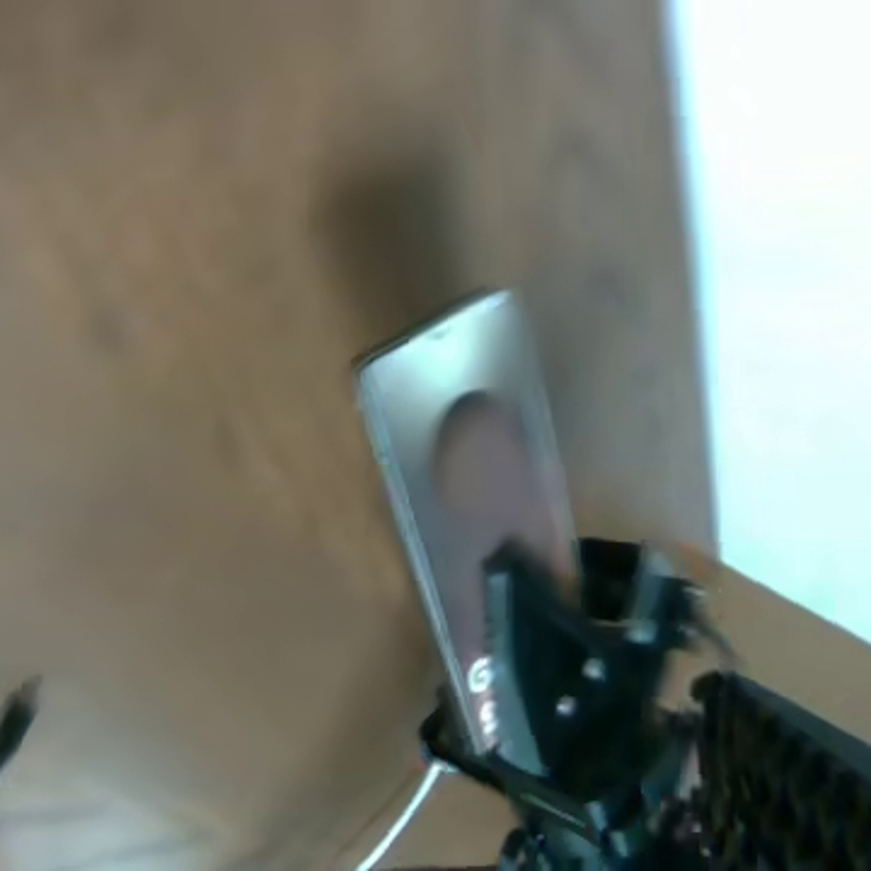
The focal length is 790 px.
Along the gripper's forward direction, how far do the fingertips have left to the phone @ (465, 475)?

Approximately 171 mm.

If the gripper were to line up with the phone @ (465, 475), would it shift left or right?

Right.

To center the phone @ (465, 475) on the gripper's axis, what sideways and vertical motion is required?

45 mm right and 62 mm down.

